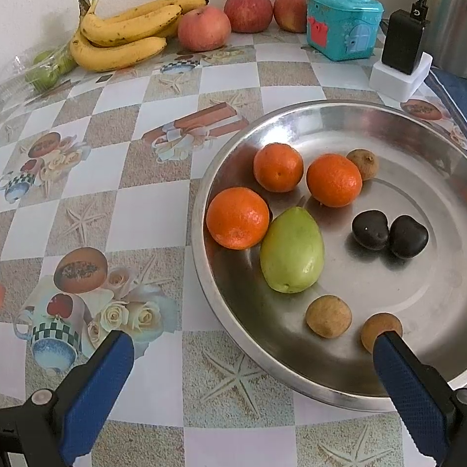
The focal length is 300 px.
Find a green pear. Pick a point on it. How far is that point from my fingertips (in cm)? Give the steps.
Where the fingertips would meet: at (253, 332), depth ≈ 12.9 cm
Green pear: at (292, 247), depth ≈ 16.9 cm
Ahead = object depth - fingertip depth = 16.9 - 12.9 = 4.0 cm
Right of the fingertips ≈ 2.2 cm
Down from the fingertips ≈ -3.8 cm
Straight-line distance = √(ahead² + right² + down²) = √(4.0² + 2.2² + (-3.8)²) = 5.9 cm
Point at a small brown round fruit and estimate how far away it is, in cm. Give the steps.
Pixel: (327, 316)
Opposite edges: (313, 331), (343, 301)
Apparent size = √((343 - 313)² + (331 - 301)²) = 42 px
True size ≈ 2.5 cm
Depth = focal length × true size / apparent size = 300 × 2.5 / 42 = 17.9 cm
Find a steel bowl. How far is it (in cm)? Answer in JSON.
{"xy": [453, 298], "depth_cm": 17.9}
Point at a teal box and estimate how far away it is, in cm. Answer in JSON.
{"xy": [344, 19], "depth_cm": 26.1}
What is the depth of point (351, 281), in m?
0.193
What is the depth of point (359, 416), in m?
0.154
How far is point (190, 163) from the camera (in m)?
0.250
